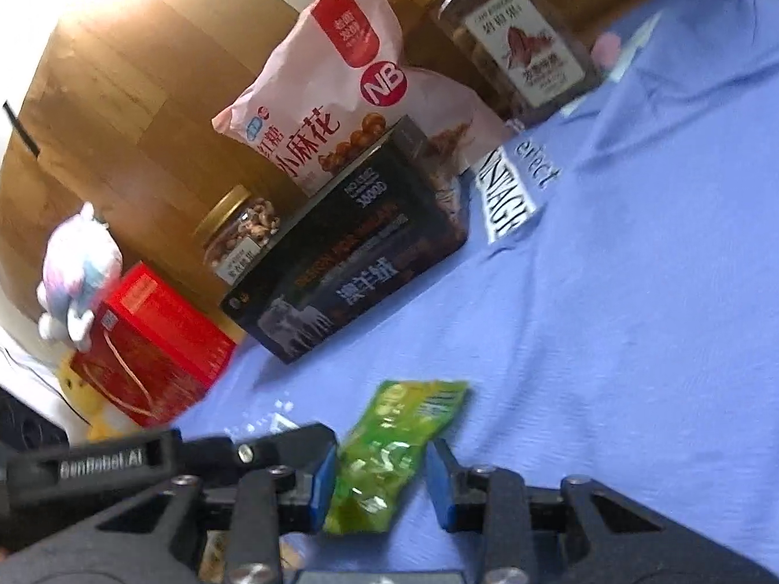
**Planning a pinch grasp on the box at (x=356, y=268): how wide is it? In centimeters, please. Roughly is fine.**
8 cm

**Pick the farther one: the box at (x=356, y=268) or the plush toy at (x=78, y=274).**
the plush toy

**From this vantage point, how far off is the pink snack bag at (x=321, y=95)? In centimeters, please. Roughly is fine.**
34 cm

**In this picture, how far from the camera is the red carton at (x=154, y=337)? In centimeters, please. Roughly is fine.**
49 cm

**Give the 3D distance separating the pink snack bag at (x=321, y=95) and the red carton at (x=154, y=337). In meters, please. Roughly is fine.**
0.35 m

